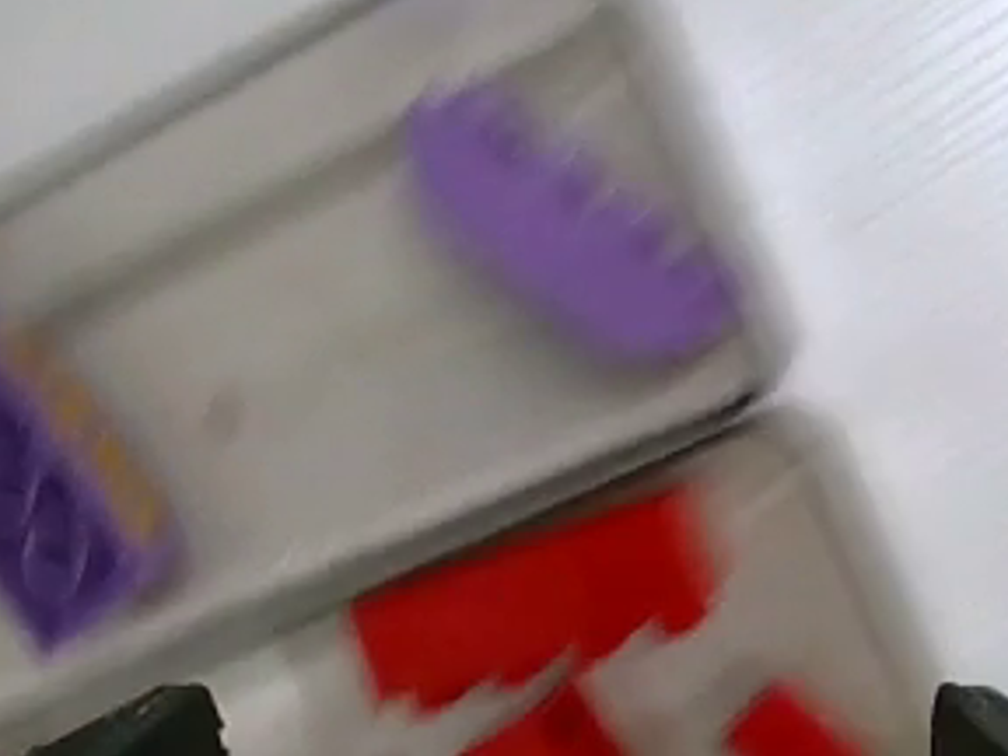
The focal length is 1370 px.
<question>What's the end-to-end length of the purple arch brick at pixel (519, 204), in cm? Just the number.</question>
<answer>6.3</answer>
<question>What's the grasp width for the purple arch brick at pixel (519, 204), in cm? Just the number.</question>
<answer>2.4</answer>
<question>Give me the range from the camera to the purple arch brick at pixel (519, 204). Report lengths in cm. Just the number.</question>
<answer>22.7</answer>
